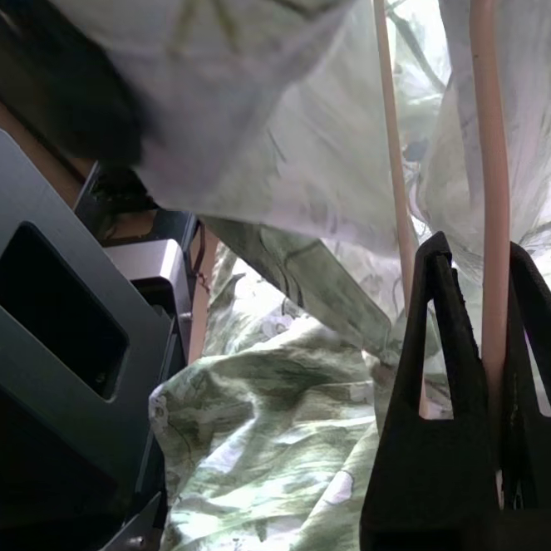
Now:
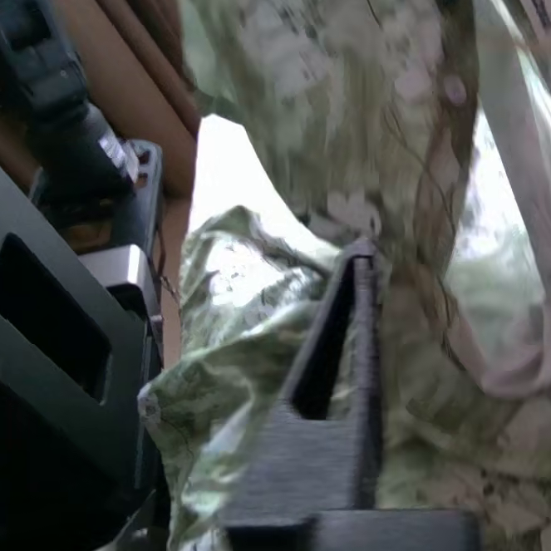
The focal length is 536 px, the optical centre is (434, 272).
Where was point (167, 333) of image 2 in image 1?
[195, 332]
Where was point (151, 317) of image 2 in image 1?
[180, 314]
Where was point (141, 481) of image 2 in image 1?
[143, 485]
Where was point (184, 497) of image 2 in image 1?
[173, 513]
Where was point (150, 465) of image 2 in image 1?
[154, 469]
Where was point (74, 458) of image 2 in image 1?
[70, 458]
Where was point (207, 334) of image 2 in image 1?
[225, 339]
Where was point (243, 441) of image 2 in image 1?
[241, 460]
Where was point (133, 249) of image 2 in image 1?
[170, 243]
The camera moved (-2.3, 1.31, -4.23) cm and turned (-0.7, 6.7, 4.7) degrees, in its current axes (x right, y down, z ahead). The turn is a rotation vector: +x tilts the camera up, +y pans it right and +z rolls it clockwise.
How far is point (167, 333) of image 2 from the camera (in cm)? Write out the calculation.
In image 1: (195, 332)
Lens distortion: small
Without the rotation = (195, 332) rotated by (0.7, -6.7, -4.7) degrees = (122, 352)
Disparity in x = 122 - 167 = -45 px
Pixels from centre = 122 - 434 = -312 px
Depth = (focal length * move right - pixels from centre * move ahead) / disparity = (536 * (-2.3) - (-312) * (-4.23)) / (-45) = (-1232.8 - 1319.76) / (-45) = -2552.56 / (-45) = 56.7 cm
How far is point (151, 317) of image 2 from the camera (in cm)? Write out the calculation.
In image 1: (180, 314)
Lens distortion: small
Without the rotation = (180, 314) rotated by (0.7, -6.7, -4.7) degrees = (103, 335)
Disparity in x = 103 - 151 = -48 px
Pixels from centre = 103 - 434 = -331 px
Depth = (focal length * move right - pixels from centre * move ahead) / disparity = (536 * (-2.3) - (-331) * (-4.23)) / (-48) = (-1232.8 - 1400.13) / (-48) = -2632.93 / (-48) = 54.9 cm
